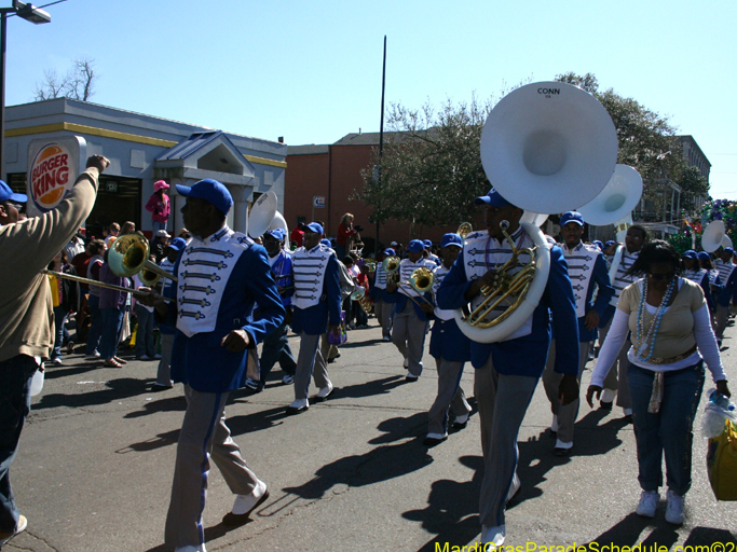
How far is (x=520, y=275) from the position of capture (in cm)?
355

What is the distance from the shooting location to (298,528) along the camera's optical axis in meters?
3.92

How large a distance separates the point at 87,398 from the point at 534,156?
19.1ft

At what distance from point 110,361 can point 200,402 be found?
643 cm

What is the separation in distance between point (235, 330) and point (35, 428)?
12.1 ft

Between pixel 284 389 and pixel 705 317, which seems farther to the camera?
pixel 284 389

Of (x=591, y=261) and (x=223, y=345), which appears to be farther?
(x=591, y=261)

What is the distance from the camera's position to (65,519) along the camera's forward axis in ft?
13.0

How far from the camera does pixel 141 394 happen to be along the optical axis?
25.1ft

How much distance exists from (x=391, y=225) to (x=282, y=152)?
1457 cm

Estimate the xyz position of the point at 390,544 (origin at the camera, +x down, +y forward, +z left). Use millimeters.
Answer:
(1544, 3738, -123)

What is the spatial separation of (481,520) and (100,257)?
817 centimetres

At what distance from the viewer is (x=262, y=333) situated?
3.62m

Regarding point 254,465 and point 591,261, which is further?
point 591,261

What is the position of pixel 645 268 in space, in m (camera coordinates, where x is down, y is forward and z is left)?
(-0.05, 4.33, -1.81)

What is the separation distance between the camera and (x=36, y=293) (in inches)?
133

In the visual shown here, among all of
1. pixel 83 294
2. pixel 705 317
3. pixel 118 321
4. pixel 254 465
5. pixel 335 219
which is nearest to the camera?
pixel 705 317

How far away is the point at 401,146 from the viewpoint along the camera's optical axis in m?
31.1

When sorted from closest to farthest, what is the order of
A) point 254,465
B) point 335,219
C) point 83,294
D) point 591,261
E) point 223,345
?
point 223,345 → point 254,465 → point 591,261 → point 83,294 → point 335,219

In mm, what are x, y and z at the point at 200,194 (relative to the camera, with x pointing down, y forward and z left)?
(-454, 3605, 939)

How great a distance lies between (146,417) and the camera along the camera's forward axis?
655 cm

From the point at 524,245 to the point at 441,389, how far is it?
2.44 m

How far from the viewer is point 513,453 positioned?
12.0 ft
